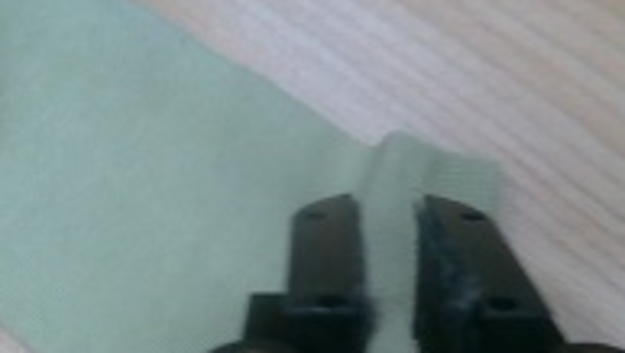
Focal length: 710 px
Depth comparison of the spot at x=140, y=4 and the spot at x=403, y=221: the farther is the spot at x=140, y=4.
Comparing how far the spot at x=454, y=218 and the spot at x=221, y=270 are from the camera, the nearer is the spot at x=454, y=218.
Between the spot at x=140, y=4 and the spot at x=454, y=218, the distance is 113 millimeters.
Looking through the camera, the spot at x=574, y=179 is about 153 millimeters away.
